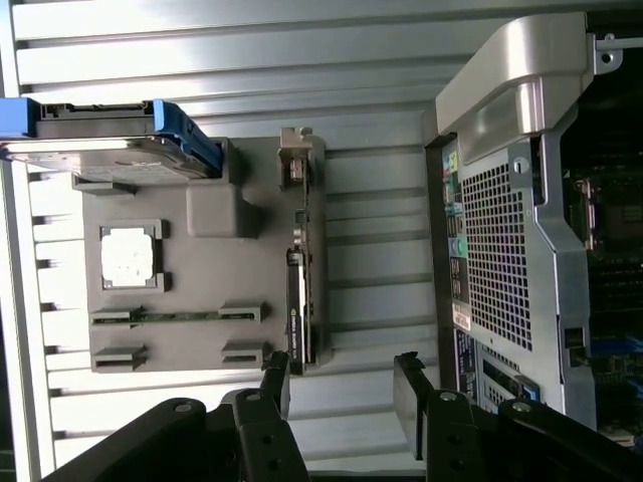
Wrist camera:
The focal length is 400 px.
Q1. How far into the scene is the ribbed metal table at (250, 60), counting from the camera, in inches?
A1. It's 14.1in away.

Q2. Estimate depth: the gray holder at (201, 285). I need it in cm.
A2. Approximately 35.7cm.

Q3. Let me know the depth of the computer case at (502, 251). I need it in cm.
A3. Close to 25.2cm.

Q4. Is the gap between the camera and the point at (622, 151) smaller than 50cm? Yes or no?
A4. Yes

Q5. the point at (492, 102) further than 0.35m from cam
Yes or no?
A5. No

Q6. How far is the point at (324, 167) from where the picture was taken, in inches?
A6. Estimated at 14.1in.

